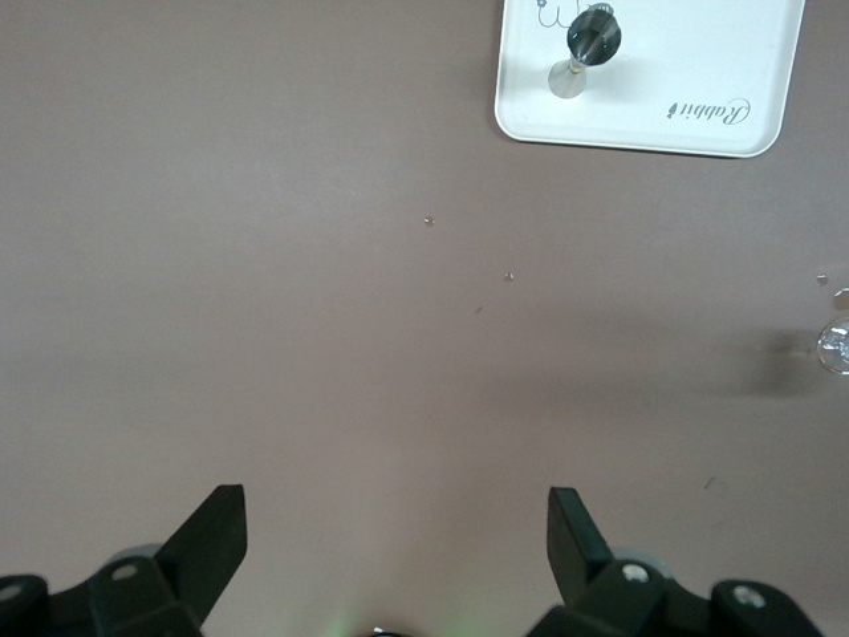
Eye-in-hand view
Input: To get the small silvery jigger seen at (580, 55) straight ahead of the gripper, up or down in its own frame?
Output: Up
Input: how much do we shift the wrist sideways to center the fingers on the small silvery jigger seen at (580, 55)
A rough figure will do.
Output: Right by 15 cm
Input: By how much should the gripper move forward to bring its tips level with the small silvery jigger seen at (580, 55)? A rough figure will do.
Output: 32 cm
